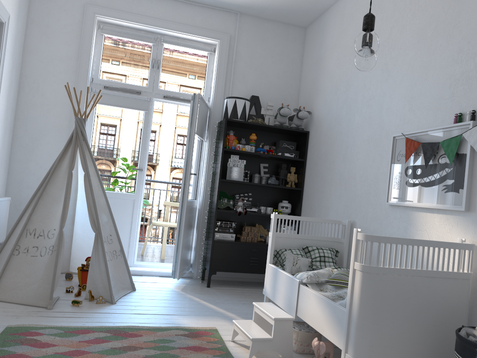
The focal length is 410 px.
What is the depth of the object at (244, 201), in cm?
441.5
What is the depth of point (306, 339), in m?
2.59
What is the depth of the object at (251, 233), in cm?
441.0
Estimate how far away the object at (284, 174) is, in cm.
446.9
